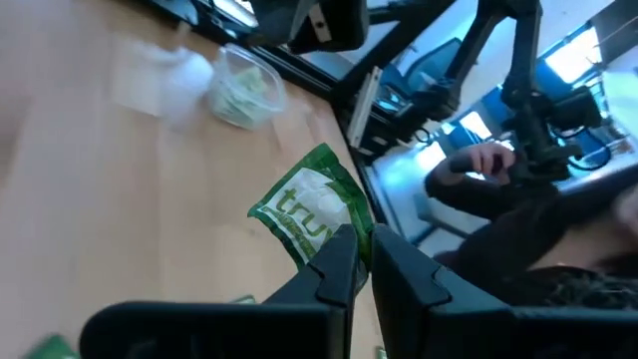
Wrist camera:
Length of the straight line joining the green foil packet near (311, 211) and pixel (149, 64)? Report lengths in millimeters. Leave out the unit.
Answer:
337
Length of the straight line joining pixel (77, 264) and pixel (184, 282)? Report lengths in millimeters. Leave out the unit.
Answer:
71
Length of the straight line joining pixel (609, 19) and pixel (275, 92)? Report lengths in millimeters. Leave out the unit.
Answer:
4380
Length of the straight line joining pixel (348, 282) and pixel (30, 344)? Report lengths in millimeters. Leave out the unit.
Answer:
204
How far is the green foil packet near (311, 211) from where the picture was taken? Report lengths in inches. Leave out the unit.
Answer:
4.3
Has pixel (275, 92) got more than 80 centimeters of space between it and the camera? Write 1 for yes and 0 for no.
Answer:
0
